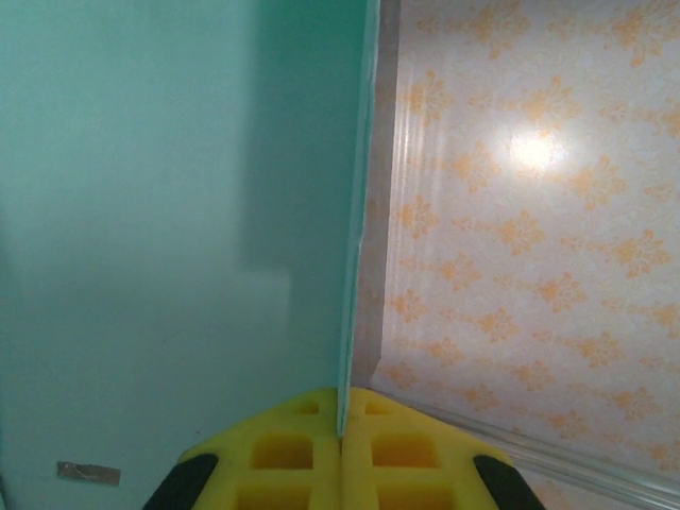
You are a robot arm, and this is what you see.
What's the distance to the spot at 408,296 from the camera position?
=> 594 mm.
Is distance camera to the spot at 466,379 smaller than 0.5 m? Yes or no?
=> No
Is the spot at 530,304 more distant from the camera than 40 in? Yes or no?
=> No
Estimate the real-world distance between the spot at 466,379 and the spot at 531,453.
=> ~142 mm
